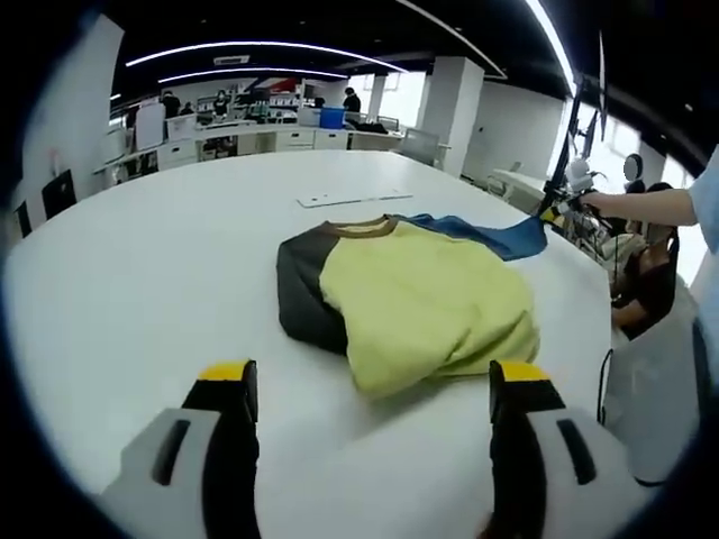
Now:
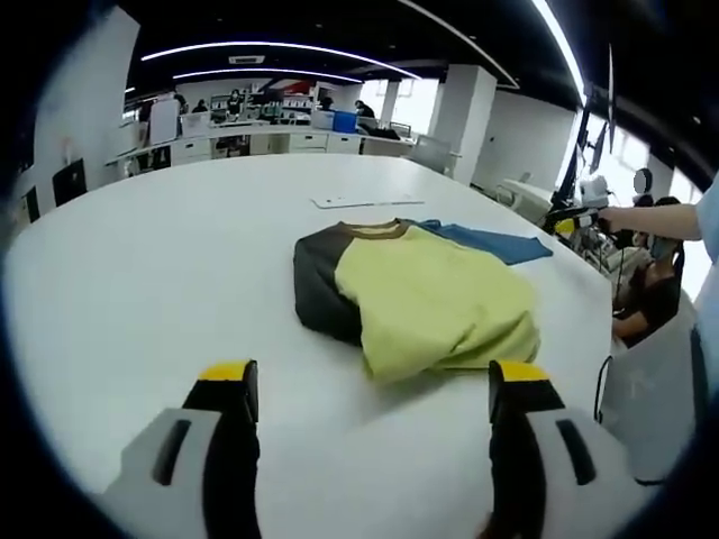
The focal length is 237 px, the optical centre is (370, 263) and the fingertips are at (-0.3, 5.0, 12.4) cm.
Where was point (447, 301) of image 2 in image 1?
[440, 302]
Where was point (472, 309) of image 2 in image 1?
[466, 310]
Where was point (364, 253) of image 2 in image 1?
[351, 253]
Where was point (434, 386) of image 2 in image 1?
[430, 394]
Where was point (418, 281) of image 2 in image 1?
[409, 281]
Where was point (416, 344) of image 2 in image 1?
[406, 355]
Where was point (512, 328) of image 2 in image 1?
[510, 331]
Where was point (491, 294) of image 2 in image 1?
[486, 292]
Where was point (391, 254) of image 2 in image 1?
[379, 253]
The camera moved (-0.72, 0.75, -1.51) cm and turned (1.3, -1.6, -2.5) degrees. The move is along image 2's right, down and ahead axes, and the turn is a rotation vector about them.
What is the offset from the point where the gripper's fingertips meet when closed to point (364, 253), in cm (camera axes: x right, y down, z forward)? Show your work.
Same point in image 1: (351, 253)
Lens distortion: small
With the camera's turn undone = (351, 253) rotated by (-1.3, 1.6, 2.5) degrees = (358, 258)
Shift in x = 358 - 364 = -6 px, too small to triangulate
Depth by eye ≈ 33.1 cm
Right of the camera = (x - centre x) × depth / focal length = (364 - 370) × 33.1 / 237 = -0.8 cm
Down from the camera = (y - centre y) × depth / focal length = (253 - 263) × 33.1 / 237 = -1.4 cm
From the fingertips = (right, down, depth) - fingertips = (-0.8, -1.4, 33.1) - (-0.3, 5.0, 12.4) = (-0.5, -6.4, 20.7) cm
Would the fingertips close on that exact spot? no
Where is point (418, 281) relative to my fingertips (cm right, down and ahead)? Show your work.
Same point in image 1: (409, 281)
Lens distortion: small
With the camera's turn undone = (409, 281) rotated by (-1.3, 1.6, 2.5) degrees = (415, 288)
Shift in y = 288 - 281 = 7 px, too small to triangulate
Depth by eye ≈ 29.9 cm
Right of the camera ≈ 6.2 cm
Down from the camera ≈ 2.2 cm
From the fingertips = (right, down, depth) - fingertips = (6.2, 2.2, 29.9) - (-0.3, 5.0, 12.4) = (6.5, -2.8, 17.5) cm
Would the fingertips close on that exact spot? no
